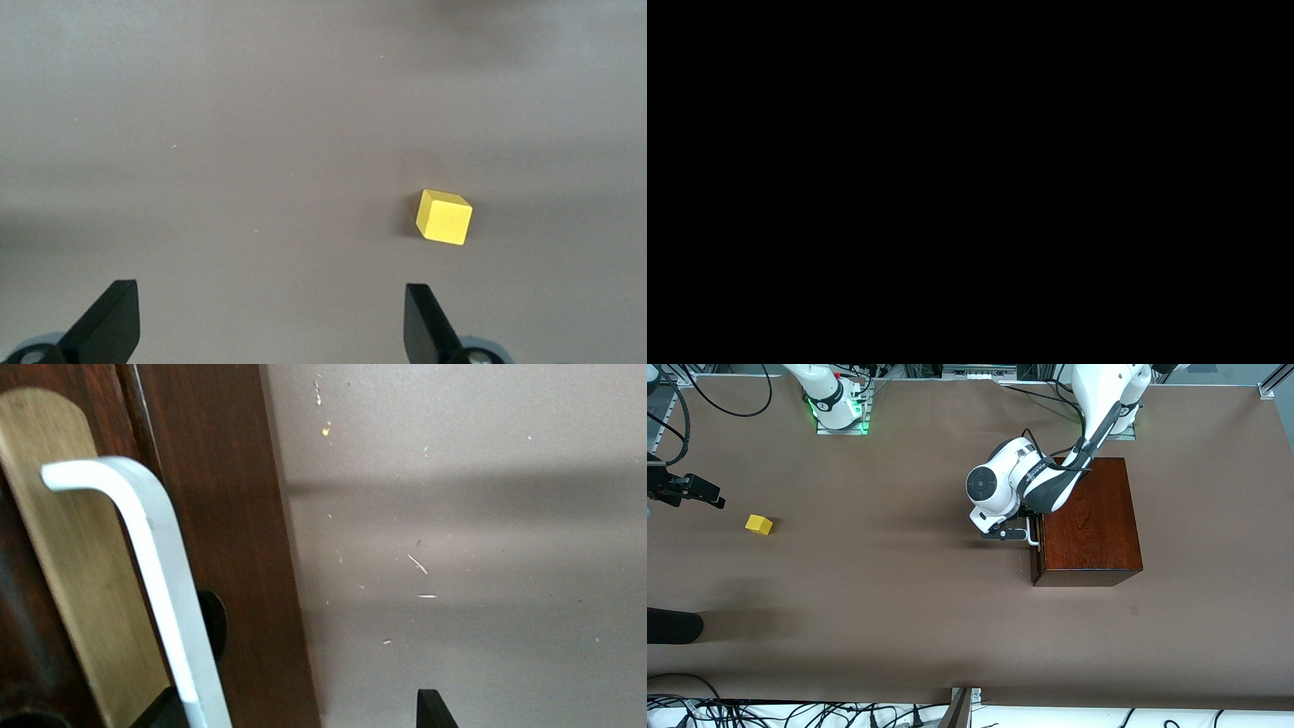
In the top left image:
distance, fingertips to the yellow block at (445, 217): 41.3 cm
